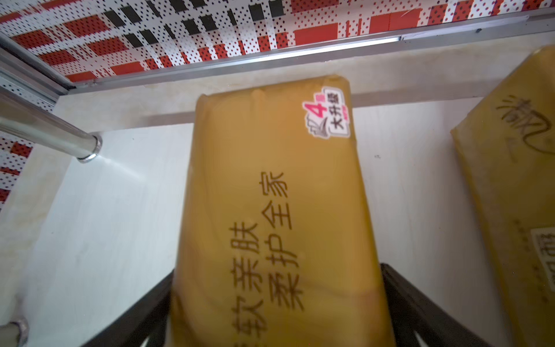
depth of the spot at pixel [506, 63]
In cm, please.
22.2
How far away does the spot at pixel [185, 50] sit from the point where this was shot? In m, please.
0.349
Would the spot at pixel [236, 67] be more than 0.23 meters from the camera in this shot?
yes
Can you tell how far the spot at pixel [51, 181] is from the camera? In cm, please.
29.8
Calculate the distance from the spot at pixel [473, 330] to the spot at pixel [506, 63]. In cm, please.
27.6
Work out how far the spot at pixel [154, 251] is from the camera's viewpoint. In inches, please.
6.1
